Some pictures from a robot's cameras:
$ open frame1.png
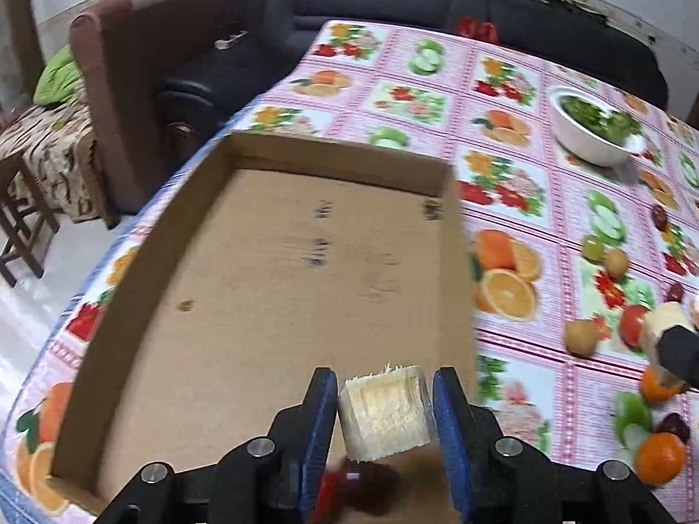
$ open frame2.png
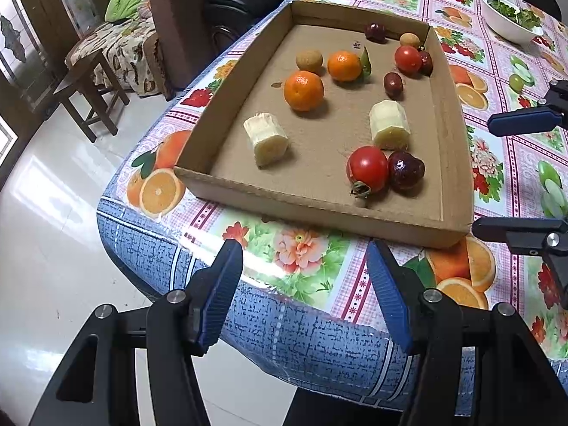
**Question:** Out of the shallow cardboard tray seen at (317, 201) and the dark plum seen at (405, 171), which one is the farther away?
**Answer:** The dark plum, by depth.

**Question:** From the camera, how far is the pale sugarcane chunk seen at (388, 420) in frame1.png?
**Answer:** I'd say 10.2 cm.

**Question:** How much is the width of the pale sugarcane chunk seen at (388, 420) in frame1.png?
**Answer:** Looks like 2.8 cm.

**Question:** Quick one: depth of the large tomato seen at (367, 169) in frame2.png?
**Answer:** About 17.3 cm from the camera.

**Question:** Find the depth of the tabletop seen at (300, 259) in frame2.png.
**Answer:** Roughly 16.9 cm from the viewpoint.

